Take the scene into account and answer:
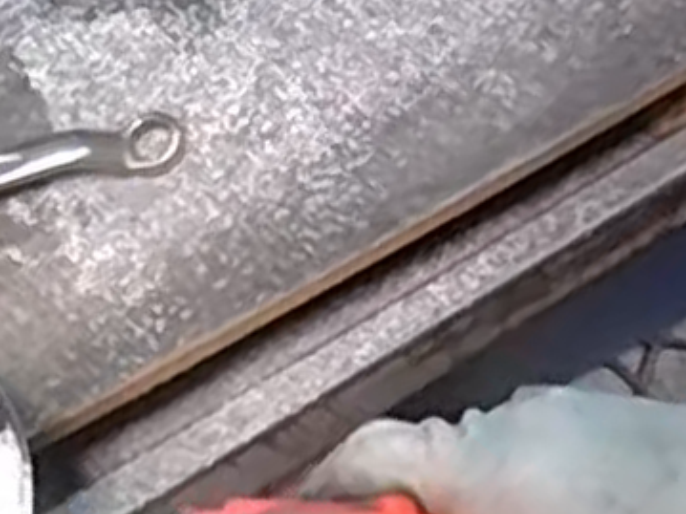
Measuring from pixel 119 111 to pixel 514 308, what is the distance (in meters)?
0.20

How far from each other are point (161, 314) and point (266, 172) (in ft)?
0.22

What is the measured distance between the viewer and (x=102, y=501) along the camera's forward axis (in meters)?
0.48

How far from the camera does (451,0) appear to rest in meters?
0.52

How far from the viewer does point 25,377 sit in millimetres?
441

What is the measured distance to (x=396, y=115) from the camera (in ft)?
1.64

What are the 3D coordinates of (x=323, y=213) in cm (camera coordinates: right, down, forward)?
(-0.7, -1.6, 48.0)

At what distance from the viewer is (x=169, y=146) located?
479mm

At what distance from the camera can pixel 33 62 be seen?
1.624 feet

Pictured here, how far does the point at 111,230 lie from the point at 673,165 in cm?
24.6

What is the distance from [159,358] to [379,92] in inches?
5.27

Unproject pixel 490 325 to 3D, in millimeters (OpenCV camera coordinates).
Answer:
(62, 29, 585)

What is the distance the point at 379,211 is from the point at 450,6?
94mm

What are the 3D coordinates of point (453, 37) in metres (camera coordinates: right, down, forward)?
(0.042, -0.085, 0.518)

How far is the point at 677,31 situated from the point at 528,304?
0.432 ft

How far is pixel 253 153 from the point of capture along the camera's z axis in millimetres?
487

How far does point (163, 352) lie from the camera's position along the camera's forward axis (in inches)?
17.68

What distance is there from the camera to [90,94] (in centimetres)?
48.9
